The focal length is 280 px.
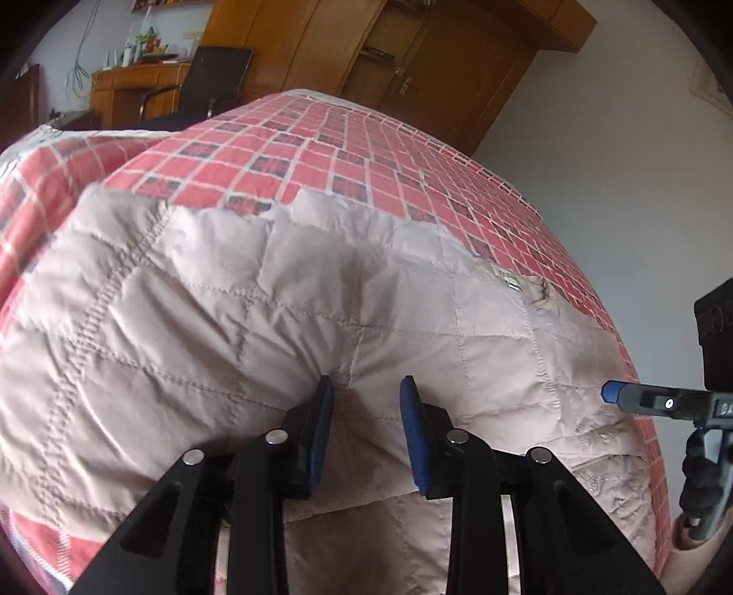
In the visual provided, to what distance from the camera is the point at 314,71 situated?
1341 millimetres

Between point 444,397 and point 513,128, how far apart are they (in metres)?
2.577

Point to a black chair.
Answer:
[206, 82]

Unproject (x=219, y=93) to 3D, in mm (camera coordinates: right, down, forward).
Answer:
(-949, -1405, 1216)

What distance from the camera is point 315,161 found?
0.321 metres

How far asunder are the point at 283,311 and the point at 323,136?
15.76 inches

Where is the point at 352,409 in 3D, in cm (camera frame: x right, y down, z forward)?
(-0.6, 4.3, 11.9)

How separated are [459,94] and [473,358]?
9.160 ft

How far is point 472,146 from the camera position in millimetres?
2325

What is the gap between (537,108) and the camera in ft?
4.874

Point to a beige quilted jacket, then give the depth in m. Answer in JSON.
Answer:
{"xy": [274, 320], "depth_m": 0.127}

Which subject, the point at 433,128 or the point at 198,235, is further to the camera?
the point at 433,128

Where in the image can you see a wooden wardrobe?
(412, 59)

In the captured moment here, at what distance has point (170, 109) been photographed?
1255mm

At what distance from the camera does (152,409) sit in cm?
8.0

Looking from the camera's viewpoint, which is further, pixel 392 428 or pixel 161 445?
pixel 392 428

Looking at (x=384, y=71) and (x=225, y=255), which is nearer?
(x=225, y=255)

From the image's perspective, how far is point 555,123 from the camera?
1314 mm

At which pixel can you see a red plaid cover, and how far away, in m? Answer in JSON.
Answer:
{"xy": [367, 146], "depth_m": 0.454}

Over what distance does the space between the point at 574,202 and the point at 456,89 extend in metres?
1.610

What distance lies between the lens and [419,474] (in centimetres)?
7.2

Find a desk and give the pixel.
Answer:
[133,87]
